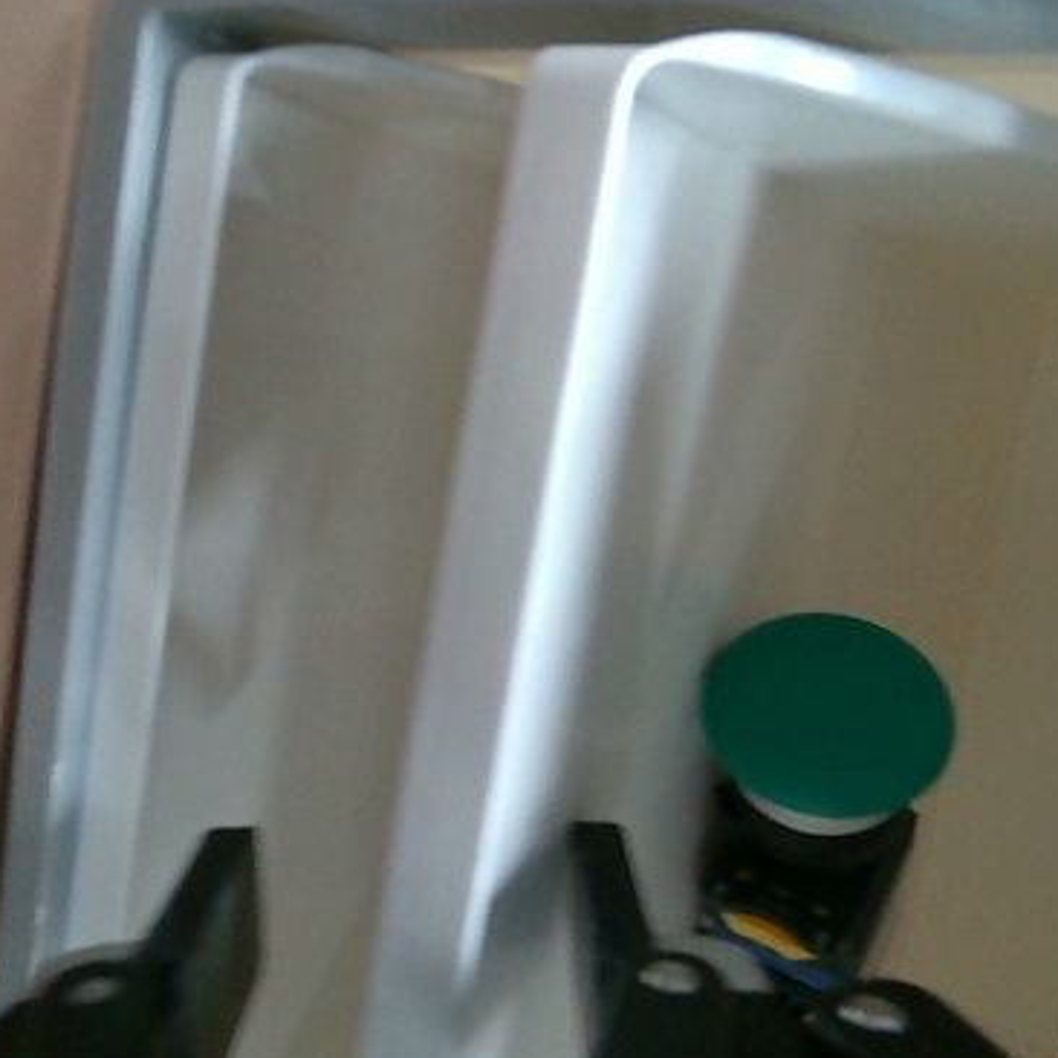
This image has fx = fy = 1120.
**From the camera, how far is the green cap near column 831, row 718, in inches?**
I'd say 6.8 in.

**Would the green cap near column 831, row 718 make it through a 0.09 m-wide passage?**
Yep

